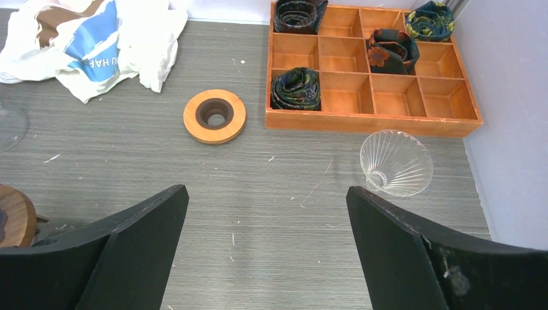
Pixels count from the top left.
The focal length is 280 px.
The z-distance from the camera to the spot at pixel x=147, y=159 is 17.2 inches.
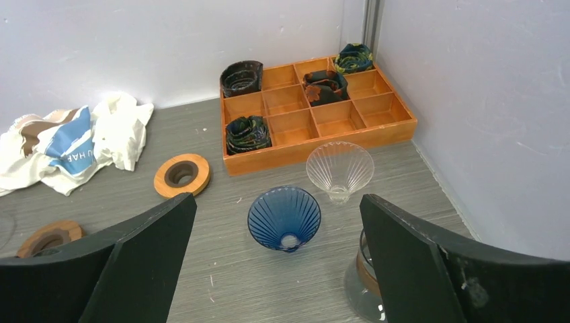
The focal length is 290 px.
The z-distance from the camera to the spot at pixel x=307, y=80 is 23.2 inches.
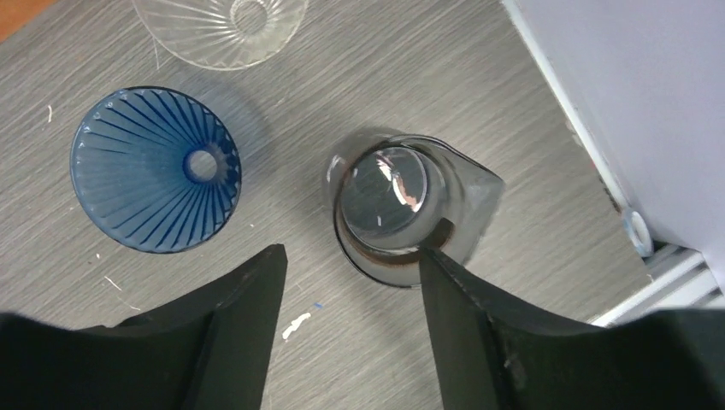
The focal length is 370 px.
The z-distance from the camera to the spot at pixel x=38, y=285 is 11.5 inches.
